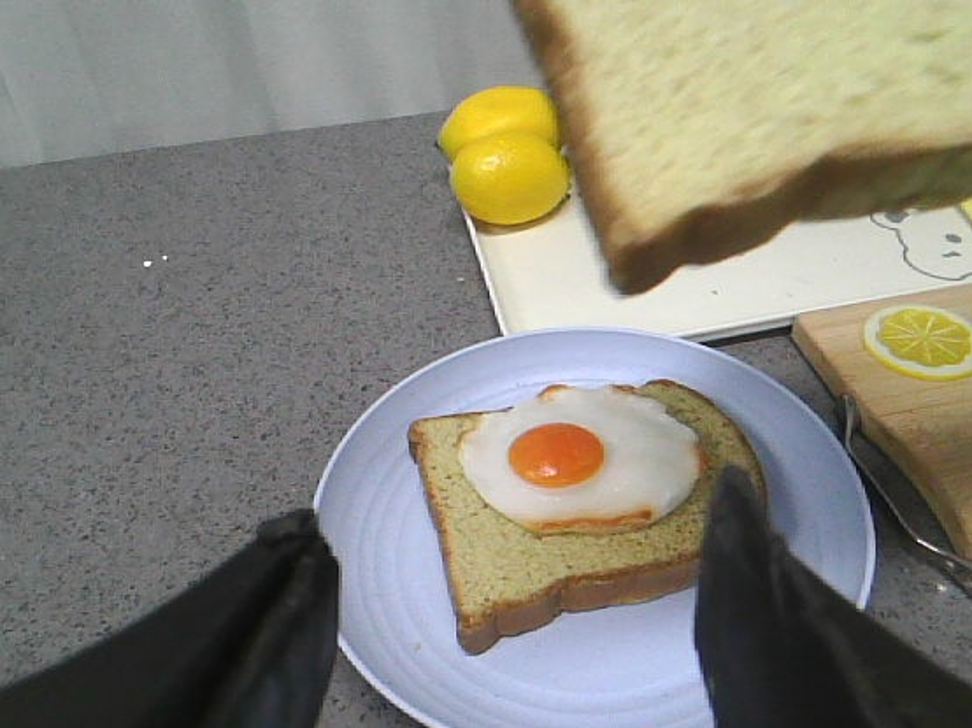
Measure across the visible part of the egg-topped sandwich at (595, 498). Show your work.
True span ≈ 13.9 cm
Endpoints: (440, 538), (757, 458)
Apparent span = √((757 − 440)² + (538 − 458)²) = 327 px
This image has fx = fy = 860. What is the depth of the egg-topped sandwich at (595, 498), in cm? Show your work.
Distance from the camera = focal length × true span / apparent span = 860 × 13.9 / 327 = 36.6 cm
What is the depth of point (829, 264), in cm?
51.9
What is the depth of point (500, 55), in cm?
71.4
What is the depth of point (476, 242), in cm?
53.4
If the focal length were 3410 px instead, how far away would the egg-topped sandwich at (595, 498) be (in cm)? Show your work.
Distance from the camera = focal length × true span / apparent span = 3410 × 13.9 / 327 = 145.0 cm
